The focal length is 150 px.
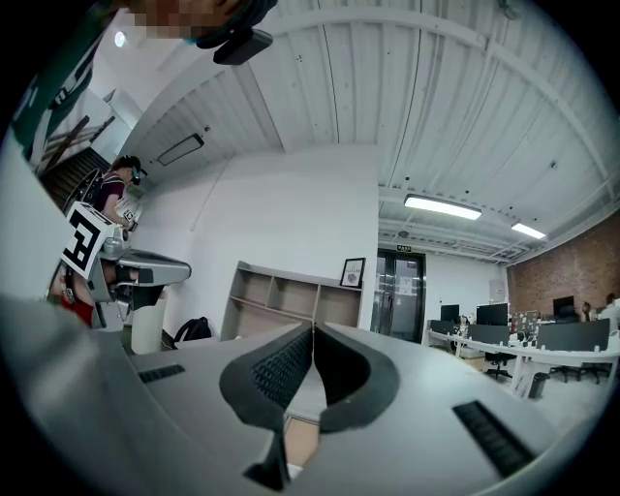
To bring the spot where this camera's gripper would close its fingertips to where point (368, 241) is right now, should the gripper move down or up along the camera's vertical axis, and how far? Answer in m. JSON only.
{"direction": "up", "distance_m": 0.104}

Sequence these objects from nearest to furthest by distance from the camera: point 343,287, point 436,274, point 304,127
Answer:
point 343,287 → point 304,127 → point 436,274

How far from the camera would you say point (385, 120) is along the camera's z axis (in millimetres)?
1133

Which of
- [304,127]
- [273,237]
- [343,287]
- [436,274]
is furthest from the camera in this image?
[436,274]

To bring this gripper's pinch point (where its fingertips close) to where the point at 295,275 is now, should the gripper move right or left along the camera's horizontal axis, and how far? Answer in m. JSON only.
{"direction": "left", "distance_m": 0.118}

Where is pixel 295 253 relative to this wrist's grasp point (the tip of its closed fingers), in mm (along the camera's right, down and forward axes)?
(-125, -16, 993)

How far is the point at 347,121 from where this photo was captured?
1.252m

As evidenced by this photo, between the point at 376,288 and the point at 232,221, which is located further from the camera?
the point at 376,288

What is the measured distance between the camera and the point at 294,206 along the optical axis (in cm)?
125.3

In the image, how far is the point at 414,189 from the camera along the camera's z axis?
189.7 cm

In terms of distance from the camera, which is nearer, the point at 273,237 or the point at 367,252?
the point at 367,252

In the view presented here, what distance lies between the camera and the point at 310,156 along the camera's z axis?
58.20 inches

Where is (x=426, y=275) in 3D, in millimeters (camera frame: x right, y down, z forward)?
(2986, 713, 3221)

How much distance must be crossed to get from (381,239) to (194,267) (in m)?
3.574

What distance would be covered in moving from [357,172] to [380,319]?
11.345ft

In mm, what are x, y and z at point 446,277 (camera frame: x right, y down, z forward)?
(3555, 777, 3044)

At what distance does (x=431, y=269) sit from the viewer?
323.2cm

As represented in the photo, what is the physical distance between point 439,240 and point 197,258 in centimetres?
479.2

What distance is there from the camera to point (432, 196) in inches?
74.09

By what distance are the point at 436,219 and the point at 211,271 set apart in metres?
3.626

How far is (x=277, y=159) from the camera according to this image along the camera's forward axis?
5.126ft

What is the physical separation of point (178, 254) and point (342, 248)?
1.834 m

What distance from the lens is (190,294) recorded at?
1.141 meters

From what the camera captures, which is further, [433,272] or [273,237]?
[433,272]

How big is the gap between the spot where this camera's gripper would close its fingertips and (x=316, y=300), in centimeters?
76.9

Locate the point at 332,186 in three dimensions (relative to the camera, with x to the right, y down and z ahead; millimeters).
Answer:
(179, -572, 1267)

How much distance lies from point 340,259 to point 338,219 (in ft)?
1.082
